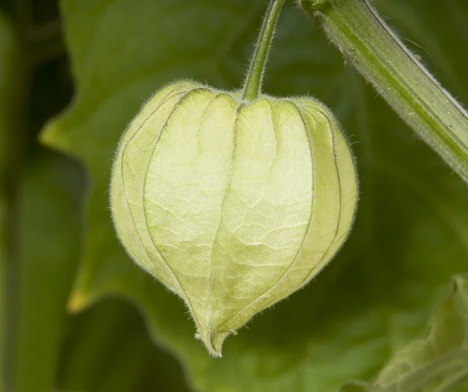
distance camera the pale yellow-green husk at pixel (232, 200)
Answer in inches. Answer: 5.7 inches
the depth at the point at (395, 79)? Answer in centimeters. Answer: 14.4 centimeters
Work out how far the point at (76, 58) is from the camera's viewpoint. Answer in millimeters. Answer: 190 millimeters
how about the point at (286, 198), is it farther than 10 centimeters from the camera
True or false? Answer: true
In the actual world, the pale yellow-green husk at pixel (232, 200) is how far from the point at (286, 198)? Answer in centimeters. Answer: 0.7 centimeters
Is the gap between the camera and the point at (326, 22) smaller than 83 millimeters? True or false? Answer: false
